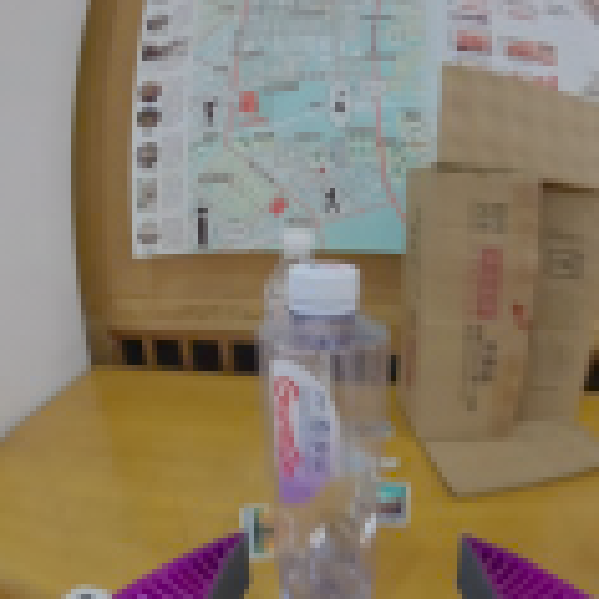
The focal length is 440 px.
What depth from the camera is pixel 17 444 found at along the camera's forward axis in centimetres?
47.0

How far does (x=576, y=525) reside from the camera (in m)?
0.304

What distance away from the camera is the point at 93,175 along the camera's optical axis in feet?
2.305

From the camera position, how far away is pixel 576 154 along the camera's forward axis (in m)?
0.395

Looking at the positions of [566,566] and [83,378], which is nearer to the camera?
[566,566]

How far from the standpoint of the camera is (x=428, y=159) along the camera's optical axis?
59.7 centimetres

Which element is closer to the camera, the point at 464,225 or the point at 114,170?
the point at 464,225

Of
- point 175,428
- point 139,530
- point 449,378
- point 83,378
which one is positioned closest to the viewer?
point 139,530

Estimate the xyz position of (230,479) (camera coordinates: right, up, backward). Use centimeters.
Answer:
(-7.2, -17.5, -41.1)

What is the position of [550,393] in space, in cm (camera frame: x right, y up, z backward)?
(30.9, -10.8, -47.7)

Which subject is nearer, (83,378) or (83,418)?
(83,418)

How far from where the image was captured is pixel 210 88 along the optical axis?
2.074 ft

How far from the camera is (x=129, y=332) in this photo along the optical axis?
0.767 meters

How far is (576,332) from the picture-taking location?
0.455 meters

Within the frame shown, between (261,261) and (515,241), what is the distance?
39.8 centimetres

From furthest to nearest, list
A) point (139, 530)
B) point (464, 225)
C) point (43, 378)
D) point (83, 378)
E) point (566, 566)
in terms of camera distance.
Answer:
point (83, 378) > point (43, 378) > point (464, 225) > point (139, 530) > point (566, 566)

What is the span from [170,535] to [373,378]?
256 mm

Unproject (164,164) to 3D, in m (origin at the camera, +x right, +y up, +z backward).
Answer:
(-0.218, 0.221, -0.670)

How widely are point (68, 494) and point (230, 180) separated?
48.4 cm

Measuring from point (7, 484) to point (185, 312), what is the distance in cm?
41.8

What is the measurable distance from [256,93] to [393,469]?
1.813 ft

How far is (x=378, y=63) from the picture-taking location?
0.580m

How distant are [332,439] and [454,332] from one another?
28.1 cm
